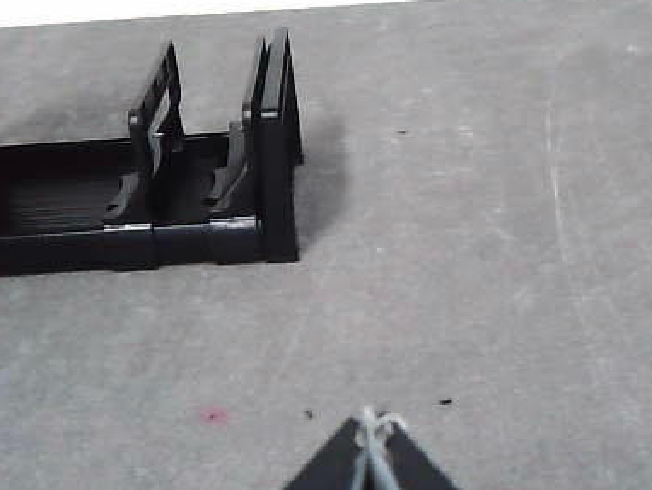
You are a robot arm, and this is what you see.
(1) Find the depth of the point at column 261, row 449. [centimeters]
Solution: About 27.5 cm.
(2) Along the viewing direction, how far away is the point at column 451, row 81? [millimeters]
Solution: About 552 mm.
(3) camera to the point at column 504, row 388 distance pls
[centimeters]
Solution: About 29.0 cm.
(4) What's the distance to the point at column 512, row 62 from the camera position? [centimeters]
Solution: About 57.5 cm.
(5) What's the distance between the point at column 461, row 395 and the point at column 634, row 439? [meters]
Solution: About 0.063 m.
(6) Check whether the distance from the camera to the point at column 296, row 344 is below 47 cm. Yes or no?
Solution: Yes.
